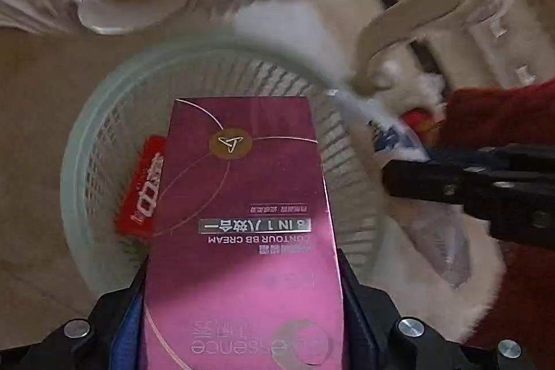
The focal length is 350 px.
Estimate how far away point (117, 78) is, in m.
0.23
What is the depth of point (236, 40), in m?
0.27
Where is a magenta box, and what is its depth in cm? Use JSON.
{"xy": [241, 354], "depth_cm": 8.4}
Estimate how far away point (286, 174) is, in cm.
11.9
